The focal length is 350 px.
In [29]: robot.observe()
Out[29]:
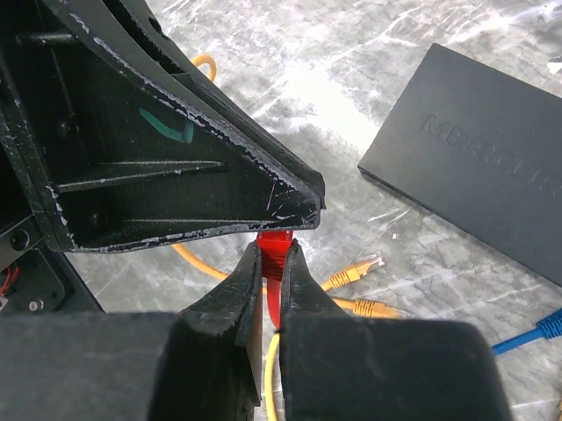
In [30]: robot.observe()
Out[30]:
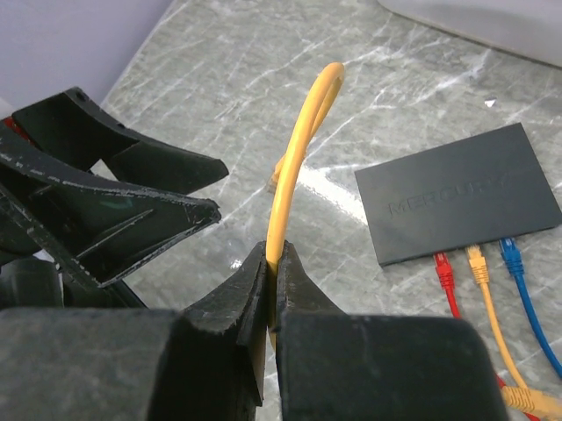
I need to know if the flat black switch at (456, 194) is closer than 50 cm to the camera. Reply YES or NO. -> YES
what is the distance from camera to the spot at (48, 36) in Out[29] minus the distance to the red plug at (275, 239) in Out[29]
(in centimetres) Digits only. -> -4.7
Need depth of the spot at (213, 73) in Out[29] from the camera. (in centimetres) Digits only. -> 30.1
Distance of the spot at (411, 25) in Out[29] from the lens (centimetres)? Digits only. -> 26.3
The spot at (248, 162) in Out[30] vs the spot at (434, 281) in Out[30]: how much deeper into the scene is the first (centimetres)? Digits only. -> 10.6
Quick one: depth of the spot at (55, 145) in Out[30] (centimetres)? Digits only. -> 21.5
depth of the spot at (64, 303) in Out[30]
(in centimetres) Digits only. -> 38.9
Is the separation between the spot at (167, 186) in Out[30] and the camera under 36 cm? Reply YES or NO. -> YES
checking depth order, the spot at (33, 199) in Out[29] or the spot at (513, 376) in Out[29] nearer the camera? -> spot at (33, 199) in Out[29]
